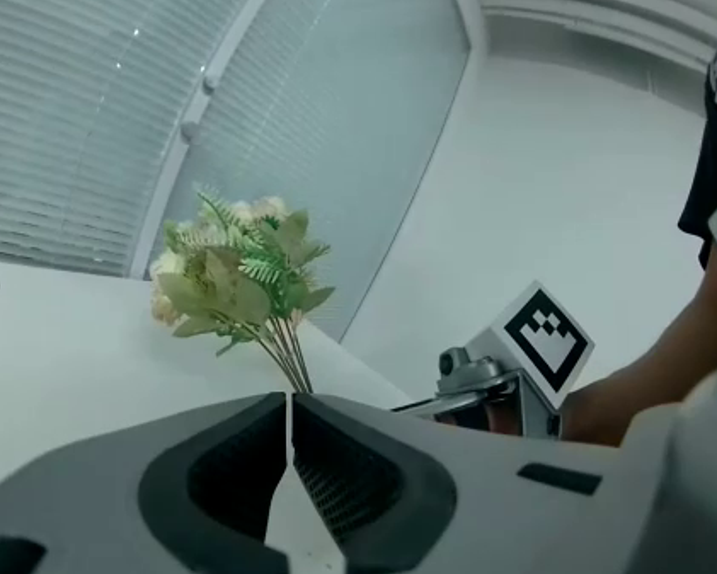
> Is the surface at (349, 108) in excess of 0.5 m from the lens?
yes
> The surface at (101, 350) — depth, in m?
0.232 m
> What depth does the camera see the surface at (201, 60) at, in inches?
13.4 in
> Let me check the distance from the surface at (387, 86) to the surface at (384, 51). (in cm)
12.5 cm
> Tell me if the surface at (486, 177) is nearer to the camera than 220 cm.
yes
